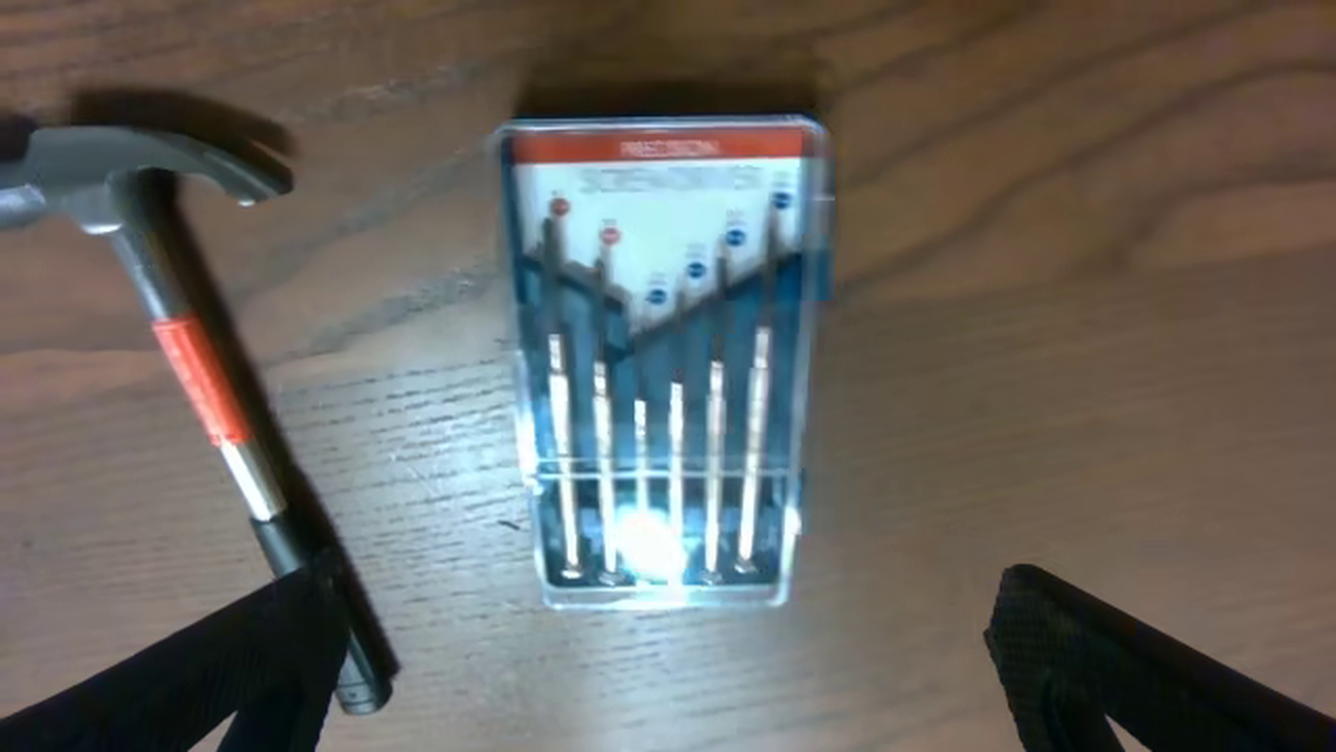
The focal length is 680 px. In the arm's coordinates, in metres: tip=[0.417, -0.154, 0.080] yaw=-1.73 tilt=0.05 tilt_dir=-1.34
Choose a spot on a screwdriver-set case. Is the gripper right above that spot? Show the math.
Screwdriver-set case: at (666, 358)
Spot straight below the gripper: (648, 381)
Error right in the image: about 0.004 m
Error up in the image: about 0.006 m
Image right, in the arm's axes = (cos(yaw), sin(yaw)) = (cos(-1.73), sin(-1.73)) = (-0.159, -0.987)
Image up, in the arm's axes = (-sin(yaw), cos(yaw)) = (0.987, -0.159)
Move = error right * image right + error up * image up = 0.004 * (-0.159, -0.987) + 0.006 * (0.987, -0.159) = (0.005, -0.005) m
New position = tip + move = (0.417, -0.154) + (0.005, -0.005) = (0.422, -0.159) m
Distance to move = sqrt(0.005^2 + (-0.005)^2) = 0.007 m
Lined up (within 0.02 m)? 0.007 < 0.02, so yes
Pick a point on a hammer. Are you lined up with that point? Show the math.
Hammer: at (209, 397)
Spot straight below the gripper: (648, 381)
Error right in the image: about -0.108 m
Error up in the image: about -0.002 m
Image right, in the arm's axes = (cos(yaw), sin(yaw)) = (cos(-1.73), sin(-1.73)) = (-0.159, -0.987)
Image up, in the arm's axes = (-sin(yaw), cos(yaw)) = (0.987, -0.159)
Move = error right * image right + error up * image up = -0.108 * (-0.159, -0.987) + (-0.002) * (0.987, -0.159) = (0.015, 0.107) m
New position = tip + move = (0.417, -0.154) + (0.015, 0.107) = (0.432, -0.047) m
Distance to move = sqrt(0.015^2 + 0.107^2) = 0.108 m
Lined up (within 0.02 m)? 0.108 >= 0.02, so no
